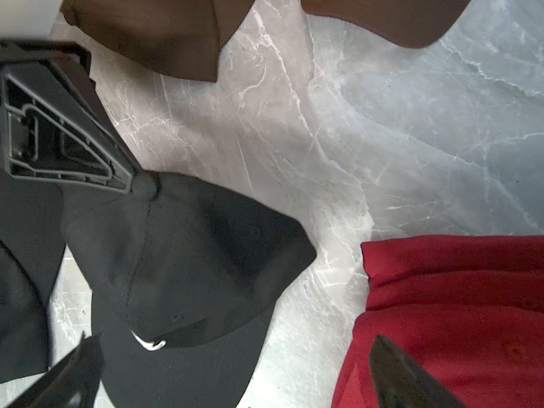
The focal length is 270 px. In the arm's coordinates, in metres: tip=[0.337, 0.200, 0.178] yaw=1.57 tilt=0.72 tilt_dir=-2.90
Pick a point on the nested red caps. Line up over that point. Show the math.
Nested red caps: at (484, 316)
Spot straight below the gripper: (270, 303)
Gap right in the picture ≈ 0.113 m
Gap up in the picture ≈ 0.004 m
Picture right, in the arm's axes = (cos(yaw), sin(yaw)) = (cos(1.57), sin(1.57)) = (0.001, 1.000)
Picture up, in the arm's axes = (-sin(yaw), cos(yaw)) = (-1.000, 0.001)
Move = gap right × picture right + gap up × picture up = 0.113 × (0.001, 1.000) + 0.004 × (-1.000, 0.001) = (-0.004, 0.113) m
Goal = tip + move = (0.337, 0.200) + (-0.004, 0.113) = (0.333, 0.313) m
Distance to move = √((-0.004)² + 0.113²) = 0.113 m
Lined up before the move (within 0.02 m)? 0.113 ≥ 0.02, so no
